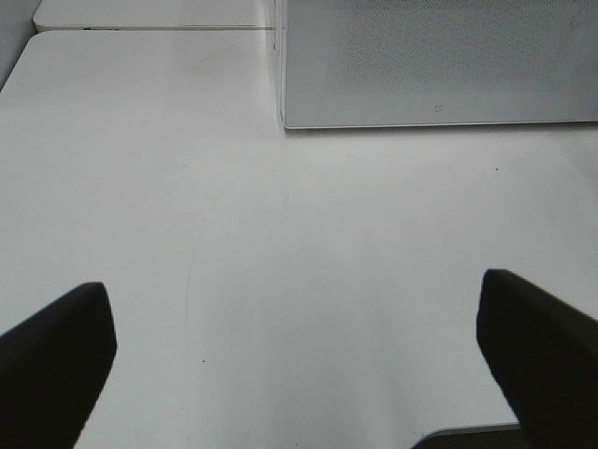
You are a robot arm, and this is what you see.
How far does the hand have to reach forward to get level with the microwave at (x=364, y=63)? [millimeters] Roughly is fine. About 389 millimeters
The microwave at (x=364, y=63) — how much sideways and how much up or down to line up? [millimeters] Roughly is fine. 74 millimeters to the right, then 39 millimeters up
